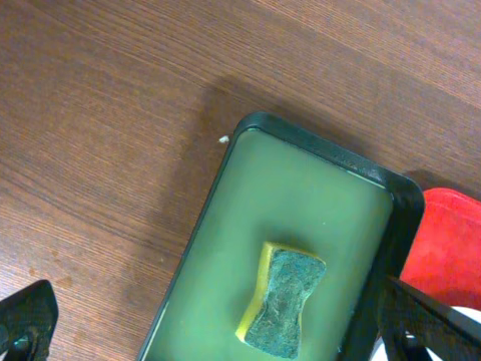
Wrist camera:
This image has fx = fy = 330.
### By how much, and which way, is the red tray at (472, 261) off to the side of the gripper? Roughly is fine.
The left/right displacement of the red tray at (472, 261) relative to the tool tip is 10 inches to the right.

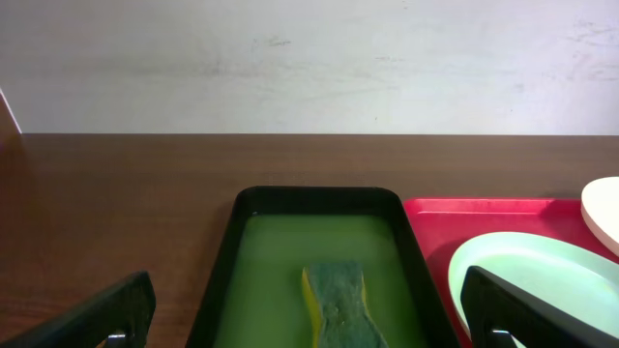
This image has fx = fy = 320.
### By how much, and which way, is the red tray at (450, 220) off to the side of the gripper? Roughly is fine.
The left/right displacement of the red tray at (450, 220) relative to the tool tip is 7 inches to the right.

